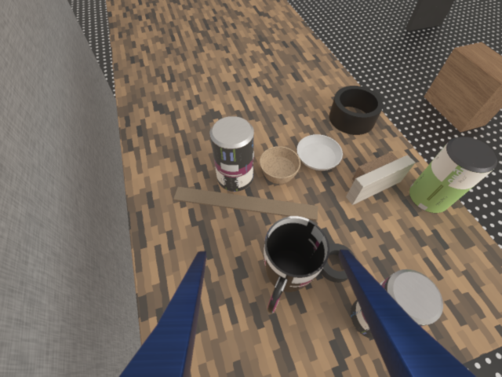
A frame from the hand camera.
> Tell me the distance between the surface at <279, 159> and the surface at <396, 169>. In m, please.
Roughly 0.200m.
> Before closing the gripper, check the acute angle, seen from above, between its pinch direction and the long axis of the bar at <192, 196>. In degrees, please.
Roughly 11 deg.
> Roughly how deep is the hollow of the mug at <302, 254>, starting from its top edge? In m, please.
Roughly 0.095m.
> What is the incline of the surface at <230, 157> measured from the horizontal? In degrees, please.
Roughly 90 deg.
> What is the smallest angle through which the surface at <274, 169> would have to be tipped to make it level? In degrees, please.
Roughly 0 deg.
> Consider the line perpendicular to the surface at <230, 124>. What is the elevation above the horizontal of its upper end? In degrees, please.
Roughly 90 deg.
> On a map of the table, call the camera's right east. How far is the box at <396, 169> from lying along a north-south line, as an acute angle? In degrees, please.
Roughly 63 deg.
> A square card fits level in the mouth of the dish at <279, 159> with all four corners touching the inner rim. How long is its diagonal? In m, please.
Roughly 0.069m.
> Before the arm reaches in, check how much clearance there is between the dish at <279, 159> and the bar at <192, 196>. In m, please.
Roughly 0.034m.
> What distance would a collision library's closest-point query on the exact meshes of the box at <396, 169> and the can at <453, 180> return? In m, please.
Roughly 0.018m.
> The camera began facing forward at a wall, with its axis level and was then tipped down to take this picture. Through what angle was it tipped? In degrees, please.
Roughly 56 deg.
